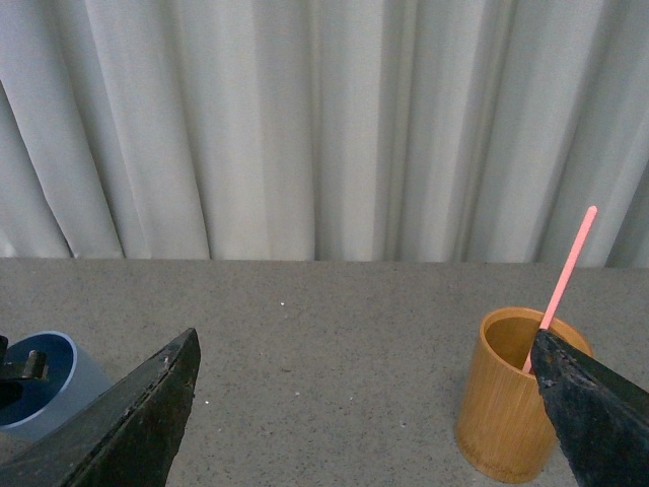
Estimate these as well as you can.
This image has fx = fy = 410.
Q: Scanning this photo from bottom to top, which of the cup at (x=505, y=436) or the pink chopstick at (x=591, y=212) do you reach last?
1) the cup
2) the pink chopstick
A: 2)
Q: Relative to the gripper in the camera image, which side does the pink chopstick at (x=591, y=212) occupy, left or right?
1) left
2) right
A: 2)
